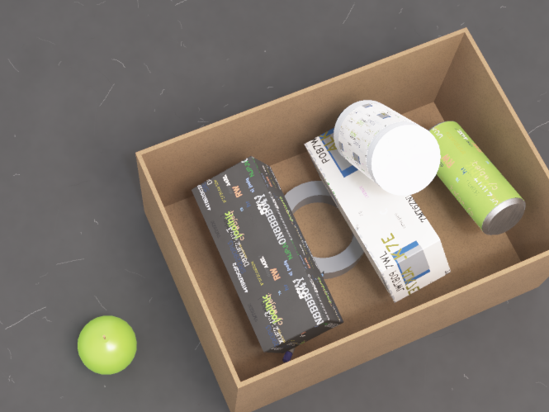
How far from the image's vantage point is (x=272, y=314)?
1084 mm

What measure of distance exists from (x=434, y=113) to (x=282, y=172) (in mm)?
202

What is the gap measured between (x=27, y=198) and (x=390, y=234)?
1.407ft

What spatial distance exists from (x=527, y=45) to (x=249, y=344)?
51.9cm

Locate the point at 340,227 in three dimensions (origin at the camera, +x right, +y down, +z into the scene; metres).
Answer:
(0.076, 0.025, 1.237)

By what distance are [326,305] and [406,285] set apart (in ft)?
0.288

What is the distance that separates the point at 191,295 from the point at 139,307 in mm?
127

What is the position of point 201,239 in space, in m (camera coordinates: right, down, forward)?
(-0.083, 0.038, 1.222)

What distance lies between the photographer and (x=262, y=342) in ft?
3.551

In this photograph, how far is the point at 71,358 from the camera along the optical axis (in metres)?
1.166

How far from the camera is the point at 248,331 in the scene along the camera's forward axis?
3.892ft

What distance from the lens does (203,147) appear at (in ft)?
3.689

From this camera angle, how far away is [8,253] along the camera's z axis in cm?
120.5

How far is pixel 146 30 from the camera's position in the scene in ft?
4.323

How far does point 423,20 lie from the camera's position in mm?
1346

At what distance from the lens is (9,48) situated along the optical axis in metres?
1.298

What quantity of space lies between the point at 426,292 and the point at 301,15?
0.385 m

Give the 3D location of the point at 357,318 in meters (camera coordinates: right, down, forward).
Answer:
(0.093, 0.126, 1.199)
